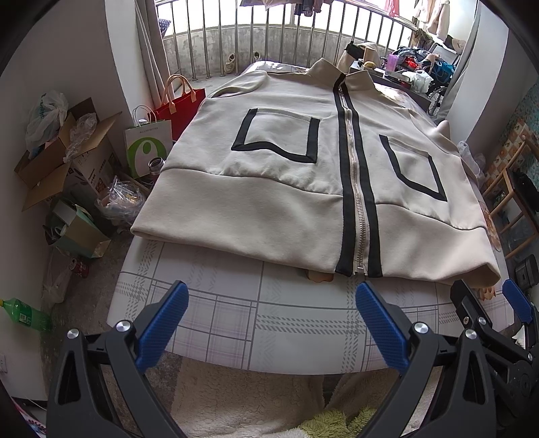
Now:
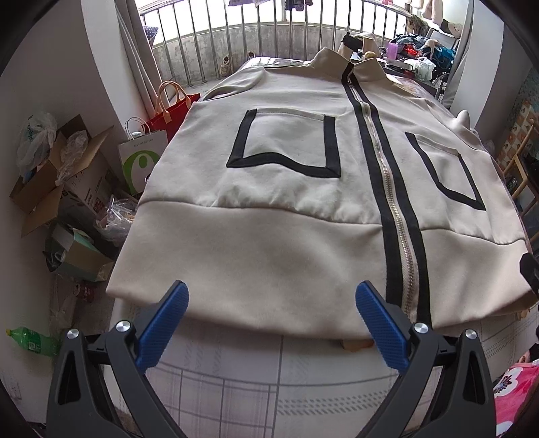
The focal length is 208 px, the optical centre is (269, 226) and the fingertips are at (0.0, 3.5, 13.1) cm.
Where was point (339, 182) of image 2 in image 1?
[314, 166]
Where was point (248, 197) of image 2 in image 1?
[246, 169]
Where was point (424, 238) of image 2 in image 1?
[378, 209]
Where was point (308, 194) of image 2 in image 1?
[289, 171]
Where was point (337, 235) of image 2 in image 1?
[307, 199]
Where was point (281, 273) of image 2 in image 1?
[264, 219]
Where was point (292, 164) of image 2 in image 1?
[280, 151]
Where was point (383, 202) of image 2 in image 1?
[347, 182]
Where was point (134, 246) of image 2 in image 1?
[158, 198]
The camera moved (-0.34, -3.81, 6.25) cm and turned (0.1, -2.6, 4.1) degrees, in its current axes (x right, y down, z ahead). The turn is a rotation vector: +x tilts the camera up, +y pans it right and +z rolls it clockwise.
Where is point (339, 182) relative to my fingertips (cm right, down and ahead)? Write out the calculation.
In image 1: (314, 166)
Lens distortion: small
With the camera's turn undone = (314, 166) rotated by (-0.1, 2.6, -4.1) degrees = (319, 162)
Disparity in x = 319 − 339 = -20 px
Pixels from centre = 319 − 269 = 50 px
Depth = (focal length × move right − pixels from centre × move ahead) ÷ disparity = (208 × (-0.34) − 50 × 6.25) ÷ (-20) = (-70.72 − 312.5) ÷ (-20) = -383.22 ÷ (-20) = 19.2 cm
Right of the camera ≈ 6.9 cm
Down from the camera ≈ -4.3 cm
Offset = (right, down, depth) − fingertips = (6.9, -4.3, 19.2) − (0.0, 3.5, 13.1) = (6.9, -7.8, 6.1) cm
Would the fingertips close on that exact spot? no
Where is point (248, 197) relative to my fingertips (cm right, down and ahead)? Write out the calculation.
In image 1: (246, 169)
Lens distortion: small
With the camera's turn undone = (246, 169) rotated by (-0.1, 2.6, -4.1) degrees = (252, 171)
Disparity in y = 171 − 197 = -26 px
Pixels from centre = 171 − 226 = -55 px
Depth = (focal length × move down − pixels from centre × move ahead) ÷ disparity = (208 × (-3.81) − (-55) × 6.25) ÷ (-26) = (-792.48 − (-343.75)) ÷ (-26) = -448.73 ÷ (-26) = 17.3 cm
Right of the camera = (x − centre x) × depth ÷ focal length = (248 − 269) × 17.3 ÷ 208 = -1.7 cm
Down from the camera = (y − centre y) × depth ÷ focal length = (197 − 226) × 17.3 ÷ 208 = -2.4 cm
Offset = (right, down, depth) − fingertips = (-1.7, -2.4, 17.3) − (0.0, 3.5, 13.1) = (-1.7, -5.9, 4.2) cm
Would the fingertips close on that exact spot? no
